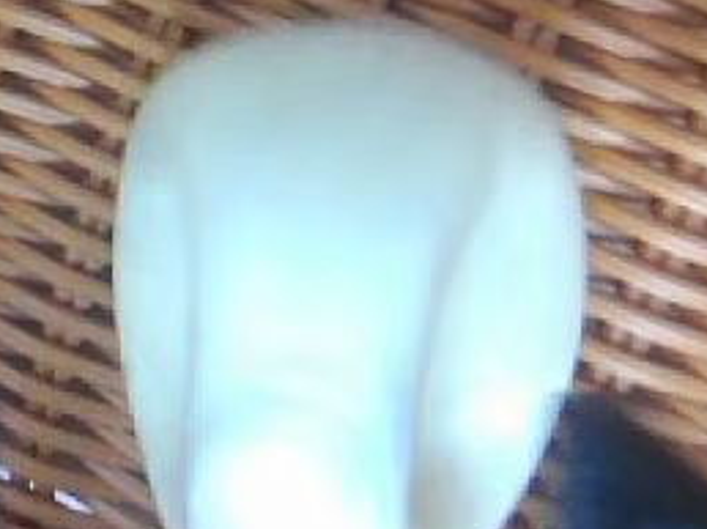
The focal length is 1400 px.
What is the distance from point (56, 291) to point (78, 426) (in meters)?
0.019

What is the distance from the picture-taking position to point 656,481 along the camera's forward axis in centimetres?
10.5

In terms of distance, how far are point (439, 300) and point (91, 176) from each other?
0.184ft

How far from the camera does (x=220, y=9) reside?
0.166 m

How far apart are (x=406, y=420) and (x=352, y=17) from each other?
51 millimetres

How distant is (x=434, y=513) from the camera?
142 mm

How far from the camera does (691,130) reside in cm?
16.1

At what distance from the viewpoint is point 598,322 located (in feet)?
0.555

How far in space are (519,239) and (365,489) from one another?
3.0cm

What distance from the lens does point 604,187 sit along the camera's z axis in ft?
0.537

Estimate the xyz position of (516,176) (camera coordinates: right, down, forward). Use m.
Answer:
(0.017, -0.009, 0.144)

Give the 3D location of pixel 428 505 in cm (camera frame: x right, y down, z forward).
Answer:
(0.8, 2.4, 14.2)

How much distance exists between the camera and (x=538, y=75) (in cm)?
16.1

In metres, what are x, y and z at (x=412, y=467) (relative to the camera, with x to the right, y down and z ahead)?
(0.006, 0.020, 0.140)

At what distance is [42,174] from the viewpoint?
17.4 cm

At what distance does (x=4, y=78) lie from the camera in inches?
6.78

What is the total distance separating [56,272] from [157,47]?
0.033 metres
